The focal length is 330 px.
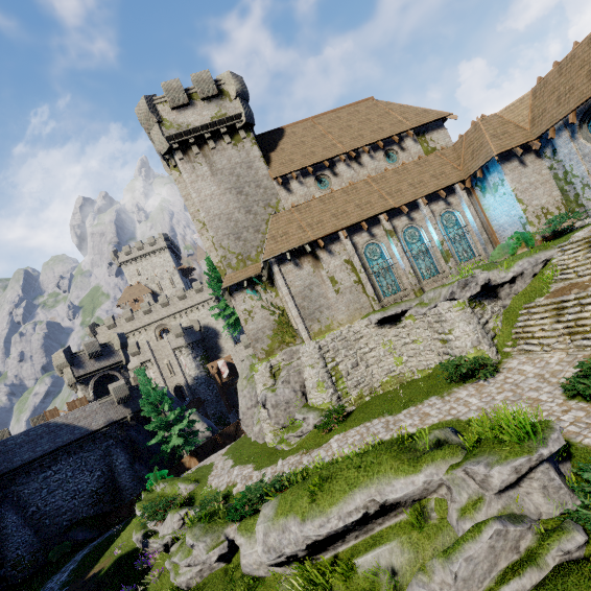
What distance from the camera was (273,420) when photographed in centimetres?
2089

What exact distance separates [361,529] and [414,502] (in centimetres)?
184

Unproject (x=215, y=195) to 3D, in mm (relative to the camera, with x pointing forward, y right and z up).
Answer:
(24466, -5670, 7119)

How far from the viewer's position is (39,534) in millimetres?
28256

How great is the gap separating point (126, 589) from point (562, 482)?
19926 millimetres

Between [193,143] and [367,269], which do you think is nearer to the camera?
[367,269]

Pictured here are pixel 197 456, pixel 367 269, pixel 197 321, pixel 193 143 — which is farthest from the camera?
pixel 197 321

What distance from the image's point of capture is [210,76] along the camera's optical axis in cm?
2455

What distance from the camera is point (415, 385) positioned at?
681 inches

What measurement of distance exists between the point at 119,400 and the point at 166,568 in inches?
861

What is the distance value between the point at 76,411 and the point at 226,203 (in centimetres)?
2463

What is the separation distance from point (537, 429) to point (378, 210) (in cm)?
1699

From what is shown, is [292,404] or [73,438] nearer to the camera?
[292,404]

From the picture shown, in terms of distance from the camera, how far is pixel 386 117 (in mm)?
27744

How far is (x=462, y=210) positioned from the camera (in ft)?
75.0

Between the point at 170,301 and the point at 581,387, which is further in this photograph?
the point at 170,301

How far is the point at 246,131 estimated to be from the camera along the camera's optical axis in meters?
25.4

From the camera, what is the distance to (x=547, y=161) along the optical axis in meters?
20.4

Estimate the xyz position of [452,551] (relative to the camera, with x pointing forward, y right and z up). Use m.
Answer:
(5.87, 2.90, -4.72)

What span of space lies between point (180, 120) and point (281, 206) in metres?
9.16

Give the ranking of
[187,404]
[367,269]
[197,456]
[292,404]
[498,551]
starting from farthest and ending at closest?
[187,404] → [197,456] → [367,269] → [292,404] → [498,551]

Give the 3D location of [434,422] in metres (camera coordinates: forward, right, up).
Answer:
(12.55, 5.41, -4.91)

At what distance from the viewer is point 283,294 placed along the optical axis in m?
21.4
